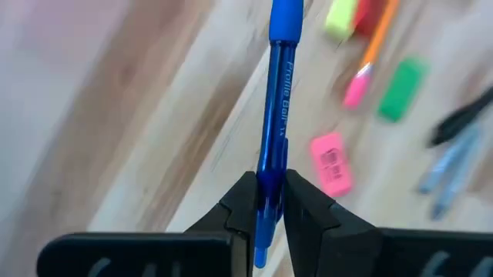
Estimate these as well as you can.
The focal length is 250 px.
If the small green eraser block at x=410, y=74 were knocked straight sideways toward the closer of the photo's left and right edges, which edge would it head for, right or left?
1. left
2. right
2
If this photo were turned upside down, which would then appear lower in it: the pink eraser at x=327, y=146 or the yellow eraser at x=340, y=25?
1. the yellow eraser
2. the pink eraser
1
